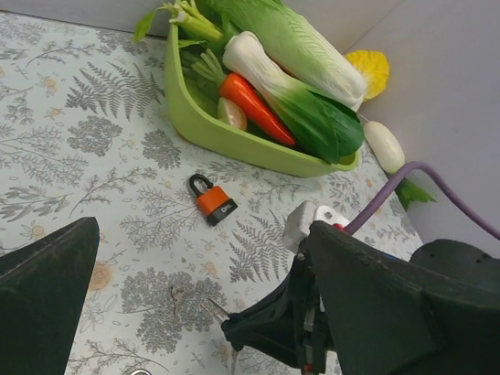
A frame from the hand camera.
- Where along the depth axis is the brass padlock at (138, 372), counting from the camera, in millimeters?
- 340 millimeters
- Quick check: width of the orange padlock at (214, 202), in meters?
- 0.039 meters
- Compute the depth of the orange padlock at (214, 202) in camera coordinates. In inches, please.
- 18.4 inches
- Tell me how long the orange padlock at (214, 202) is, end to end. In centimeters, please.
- 7.2 centimeters
